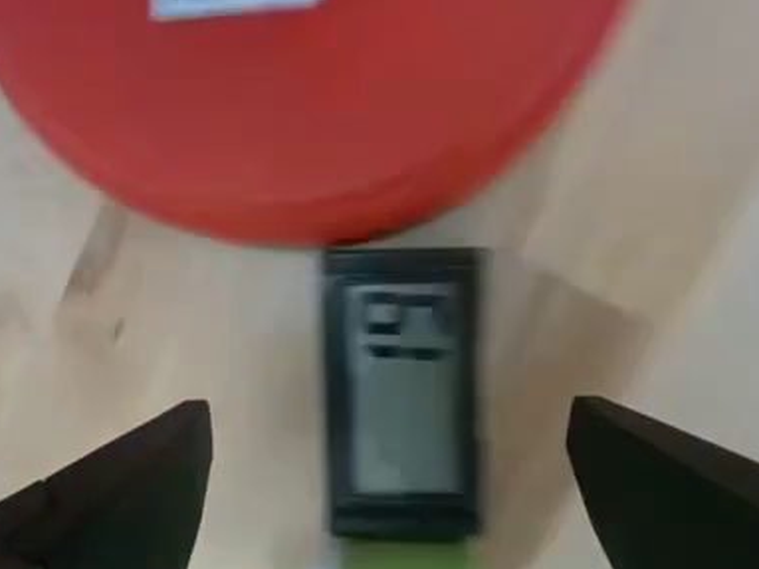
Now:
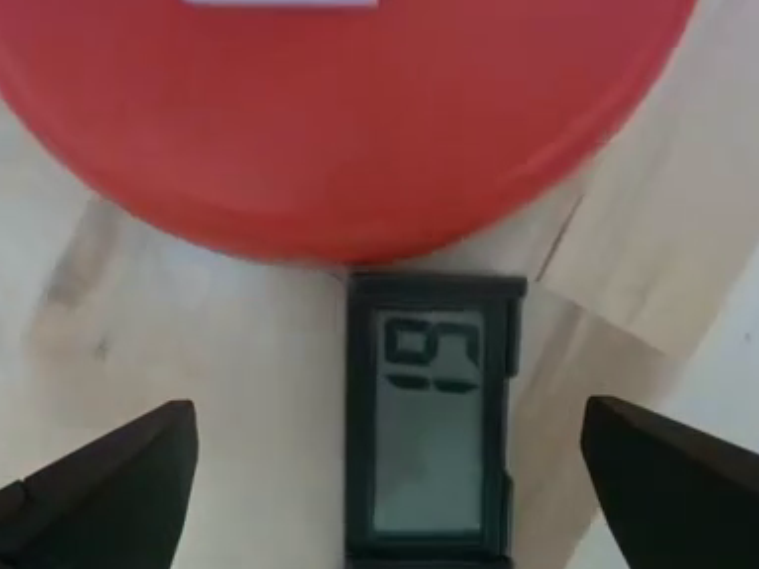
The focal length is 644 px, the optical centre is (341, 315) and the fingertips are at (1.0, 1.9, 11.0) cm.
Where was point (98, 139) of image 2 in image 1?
[93, 145]
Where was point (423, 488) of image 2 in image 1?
[400, 451]
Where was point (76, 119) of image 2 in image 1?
[74, 129]
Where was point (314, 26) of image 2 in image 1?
[269, 31]
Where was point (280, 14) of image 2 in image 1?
[243, 23]
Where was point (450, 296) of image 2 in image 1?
[416, 269]
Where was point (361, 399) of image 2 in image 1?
[339, 368]
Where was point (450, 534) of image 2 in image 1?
[427, 492]
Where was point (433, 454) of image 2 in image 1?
[409, 418]
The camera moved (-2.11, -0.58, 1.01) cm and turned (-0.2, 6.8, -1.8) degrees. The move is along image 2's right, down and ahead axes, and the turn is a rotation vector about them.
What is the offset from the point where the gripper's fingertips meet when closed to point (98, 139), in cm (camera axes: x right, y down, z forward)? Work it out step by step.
Same point in image 1: (93, 145)
Lens distortion: small
With the camera's turn undone = (93, 145) rotated by (0.2, -6.8, 1.8) degrees = (6, 124)
Disparity in x = 6 − 98 = -92 px
Pixels from centre = 6 − 341 = -335 px
Depth = (focal length × move right − pixels from centre × move ahead) ÷ disparity = (644 × (-2.11) − (-335) × 1.01) ÷ (-92) = (-1358.84 − (-338.35)) ÷ (-92) = -1020.49 ÷ (-92) = 11.1 cm
Right of the camera = (x − centre x) × depth ÷ focal length = (98 − 341) × 11.1 ÷ 644 = -4.2 cm
Down from the camera = (y − centre y) × depth ÷ focal length = (139 − 315) × 11.1 ÷ 644 = -3.0 cm
Offset = (right, down, depth) − fingertips = (-4.2, -3.0, 11.1) − (1.0, 1.9, 11.0) = (-5.2, -4.9, 0.1) cm
Would the fingertips close on that exact spot? no
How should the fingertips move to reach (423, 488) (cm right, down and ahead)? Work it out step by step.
Same point in image 1: (400, 451)
Lens distortion: small
With the camera's turn undone = (400, 451) rotated by (0.2, -6.8, 1.8) degrees = (319, 449)
Disparity in x = 319 − 423 = -104 px
Pixels from centre = 319 − 341 = -22 px
Depth = (focal length × move right − pixels from centre × move ahead) ÷ disparity = (644 × (-2.11) − (-22) × 1.01) ÷ (-104) = (-1358.84 − (-22.22)) ÷ (-104) = -1336.62 ÷ (-104) = 12.9 cm
Right of the camera = (x − centre x) × depth ÷ focal length = (423 − 341) × 12.9 ÷ 644 = 1.6 cm
Down from the camera = (y − centre y) × depth ÷ focal length = (488 − 315) × 12.9 ÷ 644 = 3.5 cm
Offset = (right, down, depth) − fingertips = (1.6, 3.5, 12.9) − (1.0, 1.9, 11.0) = (0.6, 1.6, 1.9) cm
Would the fingertips close on that exact spot? no
